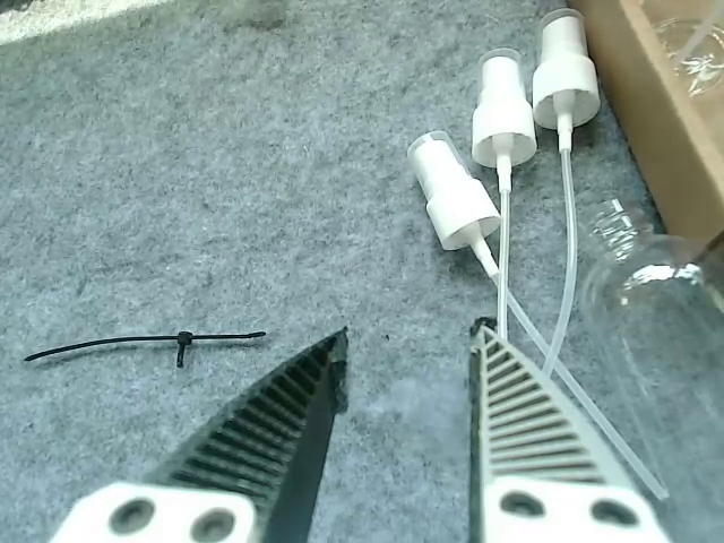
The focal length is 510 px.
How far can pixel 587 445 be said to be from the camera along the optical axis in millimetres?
89

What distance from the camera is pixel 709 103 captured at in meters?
0.184

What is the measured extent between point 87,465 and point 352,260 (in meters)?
0.133

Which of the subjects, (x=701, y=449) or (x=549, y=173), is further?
(x=549, y=173)

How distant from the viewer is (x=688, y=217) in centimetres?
15.8

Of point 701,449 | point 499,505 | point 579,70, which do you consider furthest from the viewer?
point 579,70

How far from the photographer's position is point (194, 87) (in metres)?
0.248

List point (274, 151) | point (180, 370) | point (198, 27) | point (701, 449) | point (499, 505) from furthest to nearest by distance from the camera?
point (198, 27) > point (274, 151) > point (180, 370) > point (701, 449) > point (499, 505)

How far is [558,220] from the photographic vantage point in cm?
18.7

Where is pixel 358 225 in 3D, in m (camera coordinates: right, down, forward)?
(-0.001, -0.018, 0.205)

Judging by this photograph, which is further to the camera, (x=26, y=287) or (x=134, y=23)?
(x=134, y=23)

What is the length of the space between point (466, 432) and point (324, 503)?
0.055m

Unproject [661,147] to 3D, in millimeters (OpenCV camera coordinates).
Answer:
(95, -39, 163)

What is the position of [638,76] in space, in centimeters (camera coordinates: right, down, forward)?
(8.9, -6.3, 16.5)

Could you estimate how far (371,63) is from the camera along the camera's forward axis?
0.227 metres

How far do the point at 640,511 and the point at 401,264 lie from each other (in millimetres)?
131

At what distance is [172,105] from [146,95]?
18mm

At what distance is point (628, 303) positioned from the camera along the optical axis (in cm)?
17.0

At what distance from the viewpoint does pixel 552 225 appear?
187 mm

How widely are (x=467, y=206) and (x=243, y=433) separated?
11.1 centimetres

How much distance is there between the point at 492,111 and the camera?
0.607ft

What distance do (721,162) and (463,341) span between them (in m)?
0.093

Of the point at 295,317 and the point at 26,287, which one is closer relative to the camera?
the point at 295,317
